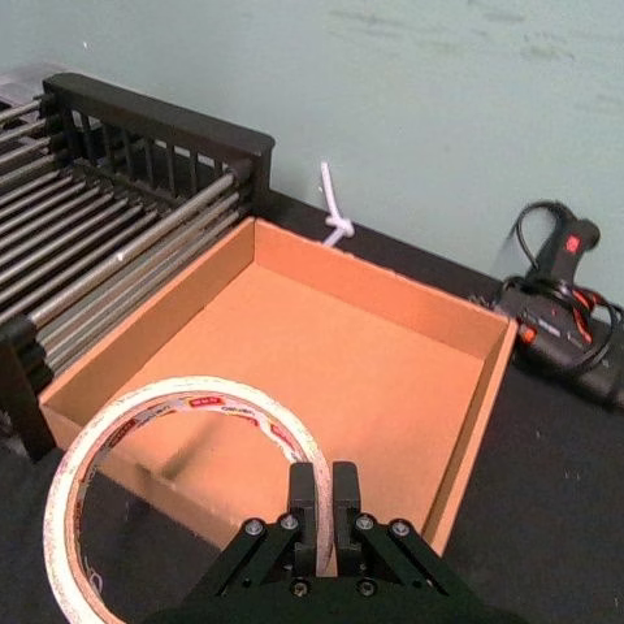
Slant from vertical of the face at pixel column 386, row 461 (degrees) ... 90°
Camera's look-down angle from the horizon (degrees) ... 42°
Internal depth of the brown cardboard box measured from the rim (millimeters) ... 38 mm
